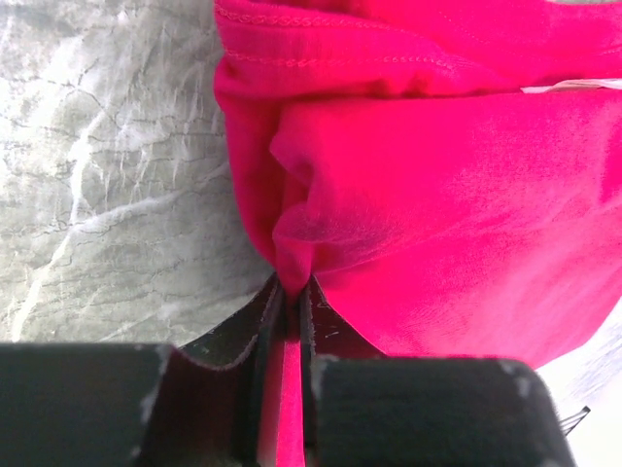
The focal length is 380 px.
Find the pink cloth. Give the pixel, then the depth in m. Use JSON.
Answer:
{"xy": [290, 277], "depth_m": 0.129}

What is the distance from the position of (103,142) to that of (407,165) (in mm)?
84

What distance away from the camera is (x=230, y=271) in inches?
5.53

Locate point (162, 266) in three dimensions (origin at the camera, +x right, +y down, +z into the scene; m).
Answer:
(-0.049, 0.010, 0.127)

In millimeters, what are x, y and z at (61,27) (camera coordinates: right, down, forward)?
(-54, -45, 82)

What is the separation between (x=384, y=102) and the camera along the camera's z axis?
112 millimetres

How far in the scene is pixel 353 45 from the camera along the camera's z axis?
0.096 metres

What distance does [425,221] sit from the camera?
12.3cm

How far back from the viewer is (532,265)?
0.189 metres

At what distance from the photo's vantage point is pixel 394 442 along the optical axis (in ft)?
0.096

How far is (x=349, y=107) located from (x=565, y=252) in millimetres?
159

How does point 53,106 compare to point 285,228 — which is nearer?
point 53,106

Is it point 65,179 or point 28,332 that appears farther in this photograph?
point 28,332

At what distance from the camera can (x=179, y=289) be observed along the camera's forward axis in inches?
5.32

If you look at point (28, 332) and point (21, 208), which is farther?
point (28, 332)

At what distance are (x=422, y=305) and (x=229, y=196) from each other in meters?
0.101

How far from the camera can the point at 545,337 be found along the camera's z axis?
0.253 metres

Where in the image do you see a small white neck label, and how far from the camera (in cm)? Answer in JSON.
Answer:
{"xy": [573, 87], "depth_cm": 14.5}
